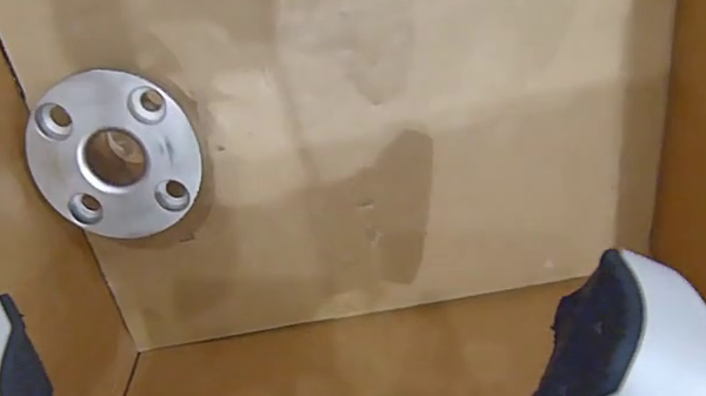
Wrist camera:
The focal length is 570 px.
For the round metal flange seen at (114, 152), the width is 2.1 in.
